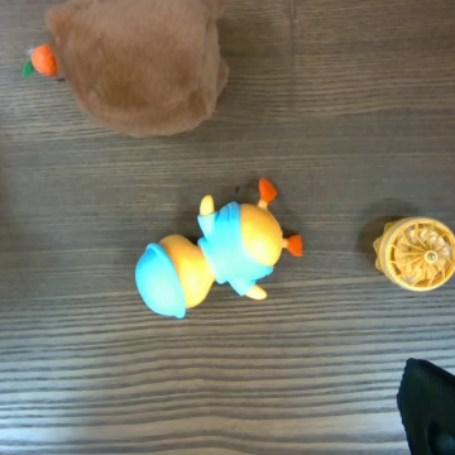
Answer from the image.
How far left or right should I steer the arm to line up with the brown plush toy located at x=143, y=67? 1.2 inches to the left, more or less.
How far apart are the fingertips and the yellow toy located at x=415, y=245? Around 9.2 inches to the yellow toy located at x=415, y=245.
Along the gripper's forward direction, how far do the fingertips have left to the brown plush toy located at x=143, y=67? Looks like 6.3 inches.
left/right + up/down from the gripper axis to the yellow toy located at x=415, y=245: In gripper coordinates, pointing the fingers straight at the yellow toy located at x=415, y=245 calls for a shift of 5.7 inches to the right and 2.2 inches down.
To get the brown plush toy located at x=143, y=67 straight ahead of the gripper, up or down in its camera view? Up.
